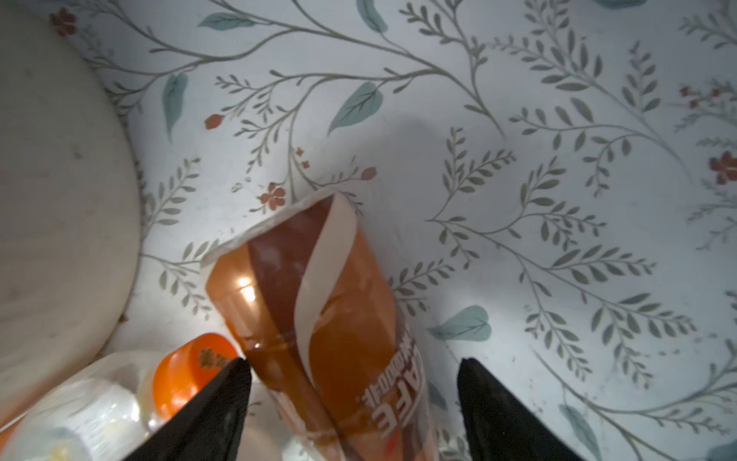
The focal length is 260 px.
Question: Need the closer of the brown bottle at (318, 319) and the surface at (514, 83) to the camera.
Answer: brown bottle at (318, 319)

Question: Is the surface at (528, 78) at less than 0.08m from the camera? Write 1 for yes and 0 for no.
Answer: 0

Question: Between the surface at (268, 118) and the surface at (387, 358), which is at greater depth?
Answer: surface at (268, 118)

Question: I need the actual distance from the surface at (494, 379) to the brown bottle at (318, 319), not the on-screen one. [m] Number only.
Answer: 0.057

